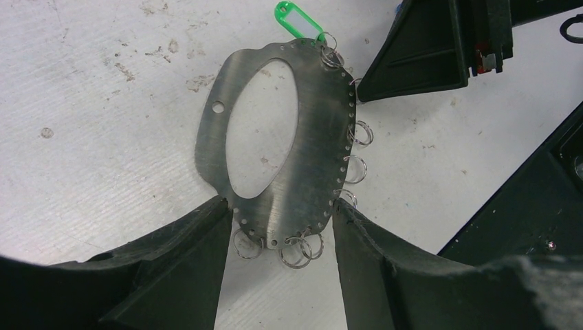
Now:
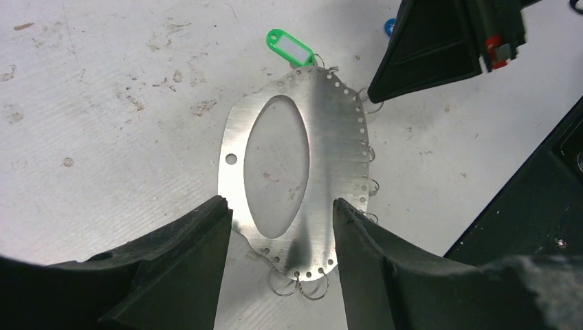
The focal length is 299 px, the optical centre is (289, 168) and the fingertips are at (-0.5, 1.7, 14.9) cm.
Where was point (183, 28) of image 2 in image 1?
out of view
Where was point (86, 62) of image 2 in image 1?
[70, 21]
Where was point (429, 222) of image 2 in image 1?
[426, 218]
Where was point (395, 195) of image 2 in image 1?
[395, 189]
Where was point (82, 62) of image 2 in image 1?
[64, 21]
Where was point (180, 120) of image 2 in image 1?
[174, 95]
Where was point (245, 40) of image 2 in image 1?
[249, 11]
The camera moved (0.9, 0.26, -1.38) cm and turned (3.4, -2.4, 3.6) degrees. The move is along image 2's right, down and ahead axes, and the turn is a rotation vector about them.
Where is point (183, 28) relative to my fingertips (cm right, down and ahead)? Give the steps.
In image 1: out of view, so can't triangulate
Estimated depth ≈ 25.1 cm
Right of the camera ≈ -9.0 cm
Down from the camera ≈ -11.9 cm
From the fingertips = (right, down, depth) - fingertips = (-9.0, -11.9, 25.1) - (-0.5, 1.7, 14.9) = (-8.5, -13.6, 10.2) cm
If I closed now, would that point be between the fingertips? no
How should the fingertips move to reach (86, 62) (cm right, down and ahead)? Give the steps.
In image 1: (70, 21)
Lens distortion: small
With the camera's turn undone = (70, 21) rotated by (-3.4, 2.4, -3.6) degrees = (86, 59)
Parallax in y = 59 - 62 = -3 px, too small to triangulate
Estimated depth ≈ 22.3 cm
Right of the camera ≈ -15.4 cm
Down from the camera ≈ -8.0 cm
From the fingertips = (right, down, depth) - fingertips = (-15.4, -8.0, 22.3) - (-0.5, 1.7, 14.9) = (-14.9, -9.7, 7.4) cm
If I closed now, would that point be between the fingertips? no
